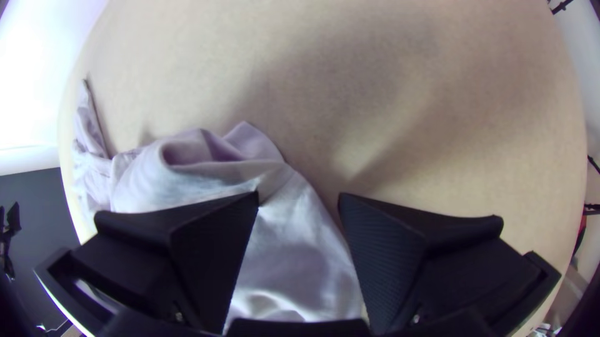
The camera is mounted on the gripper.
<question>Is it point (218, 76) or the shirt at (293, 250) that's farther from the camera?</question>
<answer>Point (218, 76).</answer>
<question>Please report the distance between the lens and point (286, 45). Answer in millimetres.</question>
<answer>121 mm.</answer>
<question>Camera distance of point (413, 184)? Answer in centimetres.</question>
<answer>10.6 cm.</answer>
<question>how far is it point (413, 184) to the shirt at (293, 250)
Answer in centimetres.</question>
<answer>7.6 cm.</answer>
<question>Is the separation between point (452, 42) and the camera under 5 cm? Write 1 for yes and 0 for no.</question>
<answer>0</answer>
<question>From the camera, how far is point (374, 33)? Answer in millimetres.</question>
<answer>105 mm.</answer>
